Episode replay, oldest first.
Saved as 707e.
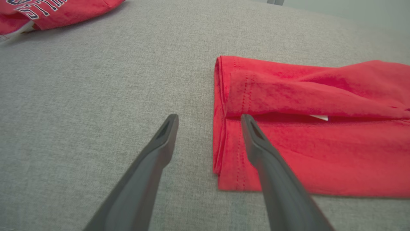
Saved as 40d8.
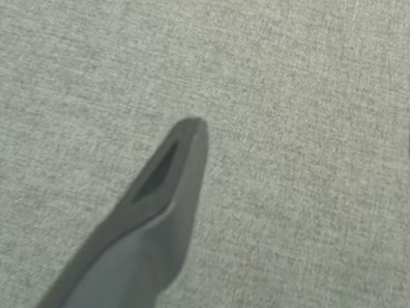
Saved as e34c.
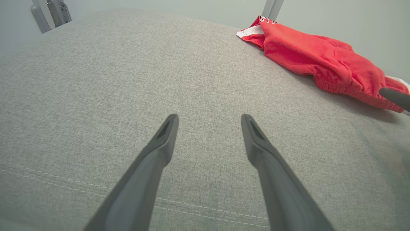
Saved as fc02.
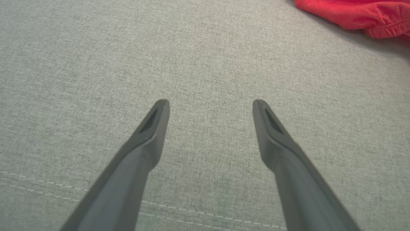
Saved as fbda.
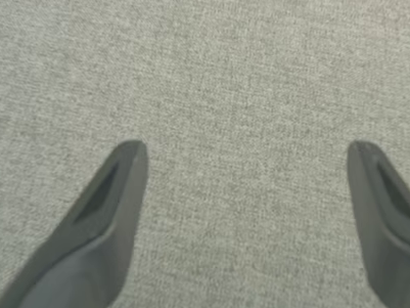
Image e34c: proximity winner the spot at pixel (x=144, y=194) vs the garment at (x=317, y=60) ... The spot at pixel (x=144, y=194)
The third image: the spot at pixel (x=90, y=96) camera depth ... 7.4 inches
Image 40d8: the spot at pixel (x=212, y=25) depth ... 7.0 inches
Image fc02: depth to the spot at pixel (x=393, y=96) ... 8.2 inches
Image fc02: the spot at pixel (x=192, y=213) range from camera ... 5.9 inches
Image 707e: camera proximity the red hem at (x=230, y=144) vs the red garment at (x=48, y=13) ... The red hem
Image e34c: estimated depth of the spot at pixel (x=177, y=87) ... 8.5 inches
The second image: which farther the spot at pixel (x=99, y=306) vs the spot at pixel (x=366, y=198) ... The spot at pixel (x=366, y=198)
